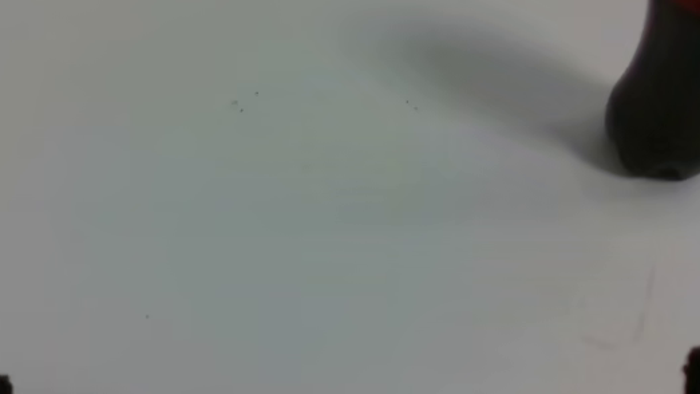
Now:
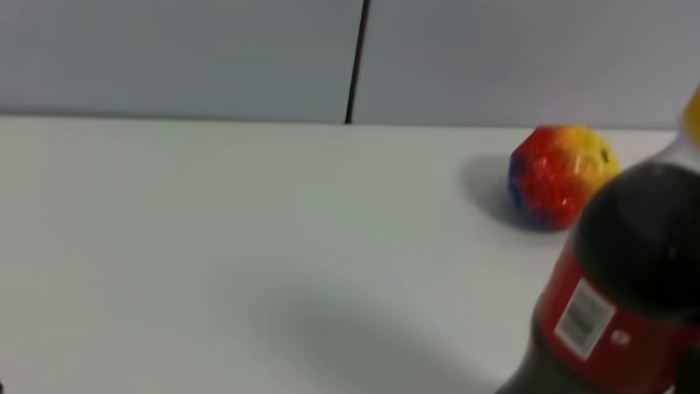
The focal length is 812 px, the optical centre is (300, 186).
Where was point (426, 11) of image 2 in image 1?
out of view
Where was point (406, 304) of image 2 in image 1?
[528, 27]
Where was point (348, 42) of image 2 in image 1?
out of view
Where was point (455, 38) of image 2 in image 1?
out of view
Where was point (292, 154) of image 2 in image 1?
out of view
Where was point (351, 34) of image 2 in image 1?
out of view
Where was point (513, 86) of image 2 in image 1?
out of view
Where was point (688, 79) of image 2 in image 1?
out of view
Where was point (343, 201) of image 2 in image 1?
out of view
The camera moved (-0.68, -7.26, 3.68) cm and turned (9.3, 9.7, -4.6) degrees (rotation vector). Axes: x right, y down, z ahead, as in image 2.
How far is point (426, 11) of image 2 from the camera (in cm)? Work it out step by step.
In image 1: out of view, so can't triangulate
Depth by eye ≈ 52.5 cm
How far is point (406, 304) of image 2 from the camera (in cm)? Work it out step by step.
In image 1: (528, 27)
Lens distortion: small
Corrected for the turn = (528, 27) rotated by (-9.3, -9.7, 4.6) degrees = (389, 176)
Parallax in y = 176 − 304 = -128 px
Pixels from centre = 176 − 186 = -10 px
Depth = (focal length × move down − pixels from centre × move ahead) ÷ parallax = (812 × (-7.26) − (-10) × 3.68) ÷ (-128) = (-5895.12 − (-36.8)) ÷ (-128) = -5858.32 ÷ (-128) = 45.8 cm
